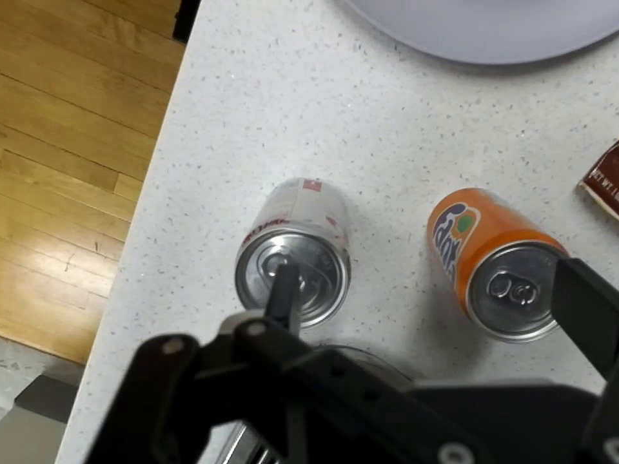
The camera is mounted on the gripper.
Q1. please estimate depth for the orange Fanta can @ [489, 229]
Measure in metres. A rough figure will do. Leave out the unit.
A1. 0.23

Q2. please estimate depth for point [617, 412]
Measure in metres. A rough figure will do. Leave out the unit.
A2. 0.07

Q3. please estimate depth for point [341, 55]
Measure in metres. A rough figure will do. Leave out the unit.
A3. 0.29

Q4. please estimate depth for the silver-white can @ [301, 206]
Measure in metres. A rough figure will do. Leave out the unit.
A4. 0.24

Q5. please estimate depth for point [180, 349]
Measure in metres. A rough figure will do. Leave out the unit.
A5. 0.11

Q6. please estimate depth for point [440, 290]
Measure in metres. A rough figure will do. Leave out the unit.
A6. 0.33

